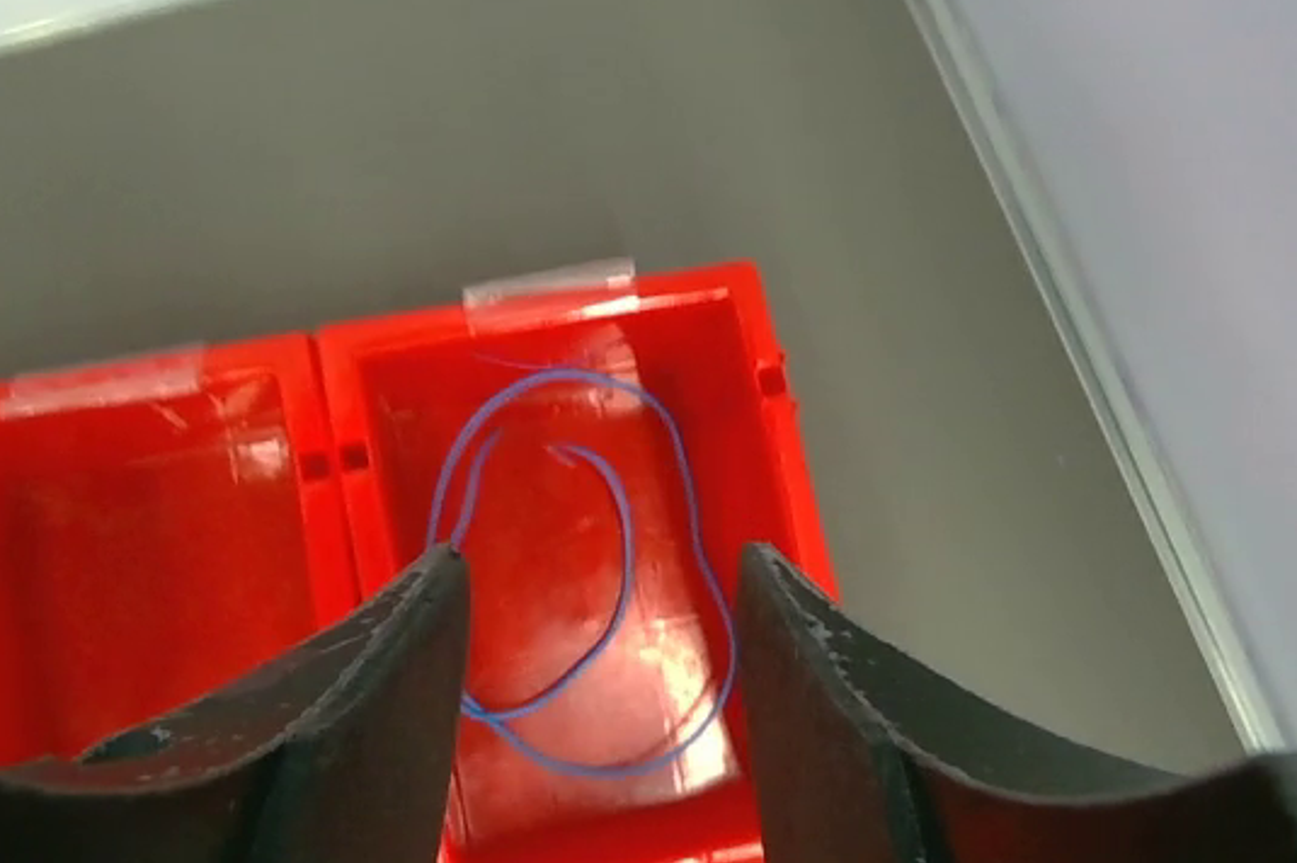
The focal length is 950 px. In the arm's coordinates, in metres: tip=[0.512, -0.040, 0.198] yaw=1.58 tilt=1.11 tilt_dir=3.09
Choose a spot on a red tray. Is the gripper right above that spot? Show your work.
Red tray: at (558, 861)
Where the gripper would land: (547, 615)
Offset right in the picture: about 0.004 m
Offset up in the picture: about -0.072 m
Picture right, in the arm's axes = (cos(yaw), sin(yaw)) = (cos(1.58), sin(1.58)) = (-0.009, 1.000)
Picture up, in the arm's axes = (-sin(yaw), cos(yaw)) = (-1.000, -0.009)
Move = offset right * picture right + offset up * picture up = 0.004 * (-0.009, 1.000) + (-0.072) * (-1.000, -0.009) = (0.072, 0.005) m
New position = tip + move = (0.512, -0.040) + (0.072, 0.005) = (0.584, -0.035) m
Distance to move = sqrt(0.072^2 + 0.005^2) = 0.072 m
Lined up (within 0.02 m)? 0.072 >= 0.02, so no
